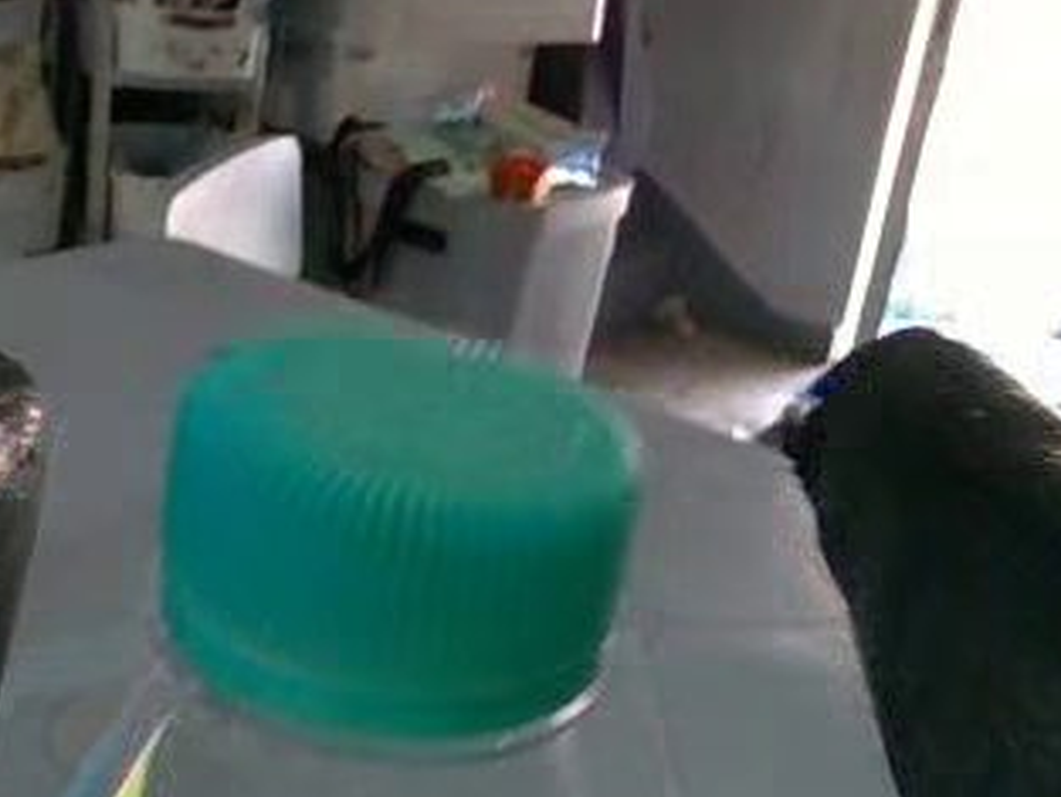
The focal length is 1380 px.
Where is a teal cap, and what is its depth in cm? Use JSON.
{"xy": [401, 523], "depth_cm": 7.9}
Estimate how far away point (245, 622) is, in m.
0.085
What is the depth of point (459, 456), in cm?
8.3
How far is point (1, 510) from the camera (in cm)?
8.8
